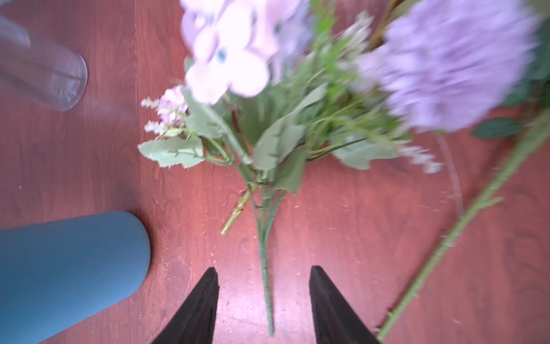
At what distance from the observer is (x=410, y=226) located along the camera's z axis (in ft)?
0.589

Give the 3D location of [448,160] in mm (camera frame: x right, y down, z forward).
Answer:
(167, -8, 176)

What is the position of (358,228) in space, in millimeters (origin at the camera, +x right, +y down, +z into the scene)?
(91, 54, 189)

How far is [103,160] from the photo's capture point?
26.9 centimetres

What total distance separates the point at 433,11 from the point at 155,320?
13.80 inches

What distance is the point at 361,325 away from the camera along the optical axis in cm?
6.3

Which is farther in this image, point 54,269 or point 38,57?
point 38,57

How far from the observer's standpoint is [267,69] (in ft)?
0.288

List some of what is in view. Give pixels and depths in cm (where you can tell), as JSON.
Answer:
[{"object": "table", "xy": [387, 222], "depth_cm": 18.4}, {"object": "lilac hydrangea spray", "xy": [277, 142]}]

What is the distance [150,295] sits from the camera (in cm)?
23.8

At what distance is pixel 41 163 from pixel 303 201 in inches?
15.75

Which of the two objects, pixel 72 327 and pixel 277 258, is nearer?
pixel 277 258

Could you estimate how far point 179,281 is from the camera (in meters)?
0.230

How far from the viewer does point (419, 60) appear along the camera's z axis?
9.3cm

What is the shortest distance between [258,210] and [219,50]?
0.512 ft

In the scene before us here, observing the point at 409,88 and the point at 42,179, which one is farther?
the point at 42,179

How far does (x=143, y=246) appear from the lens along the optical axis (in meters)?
0.227

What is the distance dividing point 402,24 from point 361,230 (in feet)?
0.515
